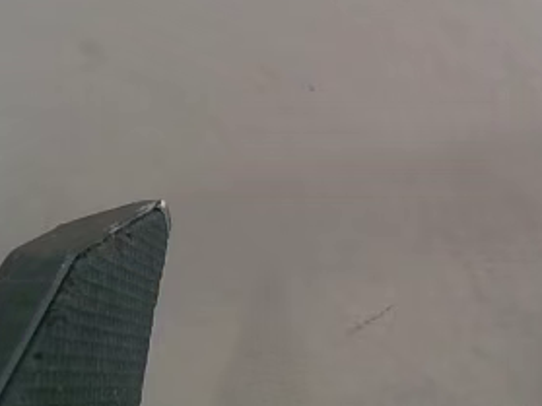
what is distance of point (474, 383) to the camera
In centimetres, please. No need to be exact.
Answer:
12
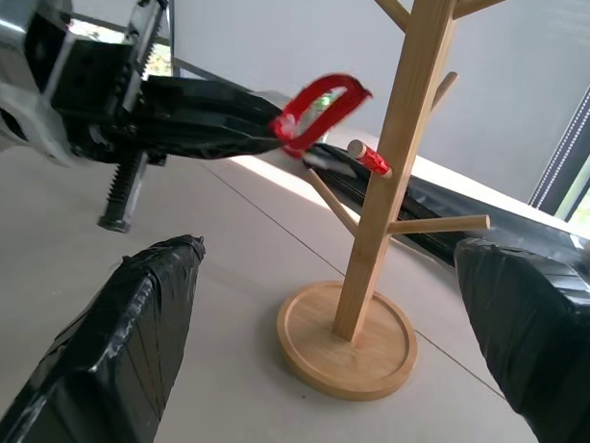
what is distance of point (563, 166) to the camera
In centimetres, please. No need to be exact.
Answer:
86
